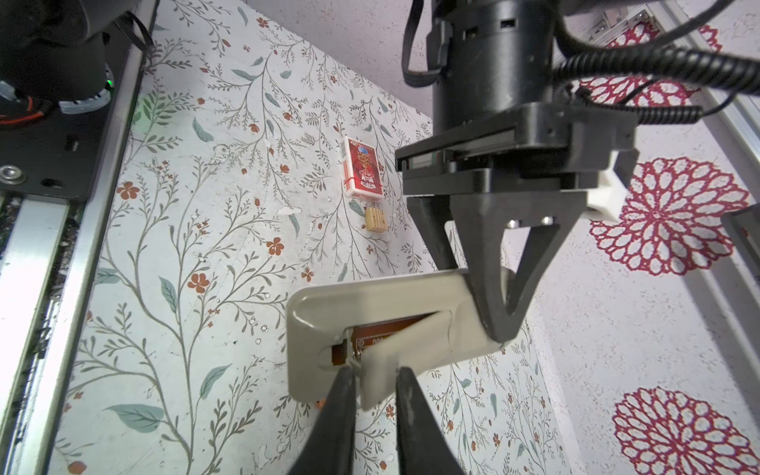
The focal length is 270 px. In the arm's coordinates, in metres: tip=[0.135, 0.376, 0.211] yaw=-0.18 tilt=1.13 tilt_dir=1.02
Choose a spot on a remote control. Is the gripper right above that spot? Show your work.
Remote control: at (370, 317)
Going straight down, the gripper lands at: (237, 393)
Error right in the image ≈ 0.004 m
Error up in the image ≈ 0.024 m
Image right, in the arm's axes = (cos(yaw), sin(yaw)) = (cos(-0.18), sin(-0.18)) = (0.984, -0.179)
Image up, in the arm's axes = (-sin(yaw), cos(yaw)) = (0.179, 0.984)
Move = error right × image right + error up × image up = 0.004 × (0.984, -0.179) + 0.024 × (0.179, 0.984) = (0.008, 0.023) m
Target = tip + move = (0.135, 0.376) + (0.008, 0.023) = (0.143, 0.399) m
Length of the move = √(0.008² + 0.023²) = 0.024 m
Lined up (within 0.02 m)? 0.024 ≥ 0.02, so no
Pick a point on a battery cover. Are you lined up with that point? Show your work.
Battery cover: at (395, 353)
Going straight down, the gripper lands at: (237, 393)
Error right in the image ≈ 0.015 m
Error up in the image ≈ 0.011 m
Image right, in the arm's axes = (cos(yaw), sin(yaw)) = (cos(-0.18), sin(-0.18)) = (0.984, -0.179)
Image up, in the arm's axes = (-sin(yaw), cos(yaw)) = (0.179, 0.984)
Move = error right × image right + error up × image up = 0.015 × (0.984, -0.179) + 0.011 × (0.179, 0.984) = (0.017, 0.008) m
Target = tip + move = (0.135, 0.376) + (0.017, 0.008) = (0.152, 0.384) m
Length of the move = √(0.017² + 0.008²) = 0.019 m
Lined up (within 0.02 m)? 0.019 < 0.02, so yes
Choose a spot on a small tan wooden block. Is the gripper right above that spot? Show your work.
Small tan wooden block: at (377, 219)
Going straight down, the gripper lands at: (237, 393)
Error right in the image ≈ 0.137 m
Error up in the image ≈ 0.208 m
Image right, in the arm's axes = (cos(yaw), sin(yaw)) = (cos(-0.18), sin(-0.18)) = (0.984, -0.179)
Image up, in the arm's axes = (-sin(yaw), cos(yaw)) = (0.179, 0.984)
Move = error right × image right + error up × image up = 0.137 × (0.984, -0.179) + 0.208 × (0.179, 0.984) = (0.172, 0.180) m
Target = tip + move = (0.135, 0.376) + (0.172, 0.180) = (0.307, 0.556) m
Length of the move = √(0.172² + 0.180²) = 0.249 m
Lined up (within 0.02 m)? 0.249 ≥ 0.02, so no
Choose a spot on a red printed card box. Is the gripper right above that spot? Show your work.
Red printed card box: at (362, 171)
Going straight down, the gripper lands at: (237, 393)
Error right in the image ≈ 0.102 m
Error up in the image ≈ 0.270 m
Image right, in the arm's axes = (cos(yaw), sin(yaw)) = (cos(-0.18), sin(-0.18)) = (0.984, -0.179)
Image up, in the arm's axes = (-sin(yaw), cos(yaw)) = (0.179, 0.984)
Move = error right × image right + error up × image up = 0.102 × (0.984, -0.179) + 0.270 × (0.179, 0.984) = (0.149, 0.247) m
Target = tip + move = (0.135, 0.376) + (0.149, 0.247) = (0.284, 0.623) m
Length of the move = √(0.149² + 0.247²) = 0.288 m
Lined up (within 0.02 m)? 0.288 ≥ 0.02, so no
